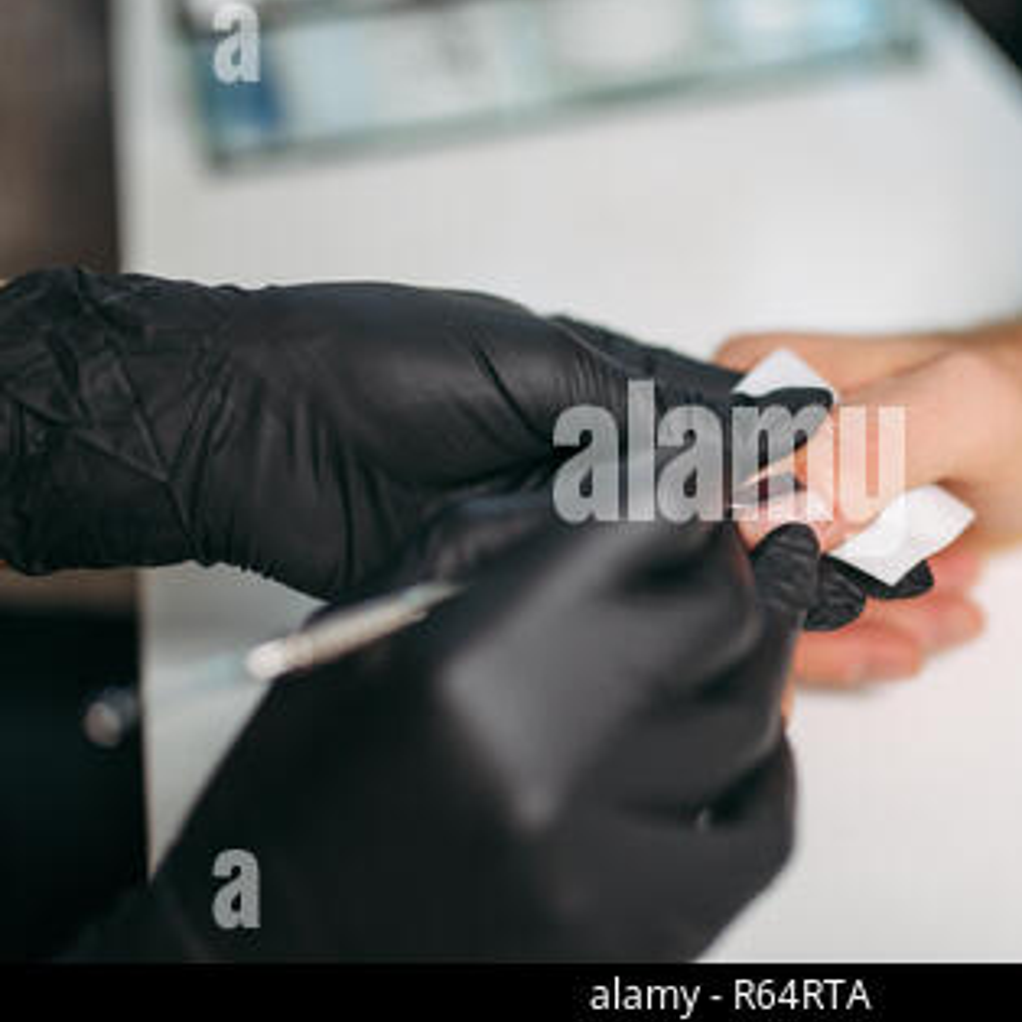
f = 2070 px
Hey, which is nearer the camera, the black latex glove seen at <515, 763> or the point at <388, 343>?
the black latex glove seen at <515, 763>
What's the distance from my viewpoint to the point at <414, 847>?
Around 46.7 centimetres.
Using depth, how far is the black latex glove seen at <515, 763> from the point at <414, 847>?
It comes to 3.2 centimetres.
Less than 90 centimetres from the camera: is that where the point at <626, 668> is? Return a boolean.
True
